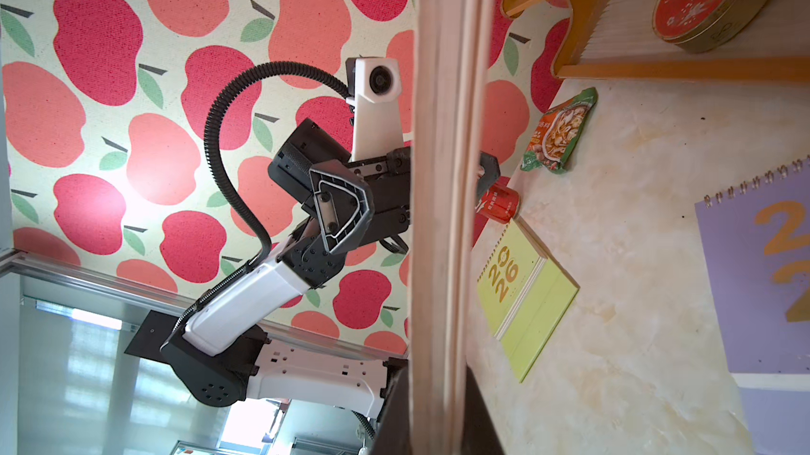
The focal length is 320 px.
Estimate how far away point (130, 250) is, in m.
0.74
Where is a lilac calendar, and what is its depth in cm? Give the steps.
Position in the image: (792, 231)
Endpoints: (790, 163), (790, 373)
Size in pixels = 373 - 163 = 210 px
Real size: about 14.2 cm
Distance from the camera = focal length * real size / size in pixels = 320 * 14.2 / 210 = 21.6 cm
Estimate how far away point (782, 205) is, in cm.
24.0
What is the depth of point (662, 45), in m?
0.40
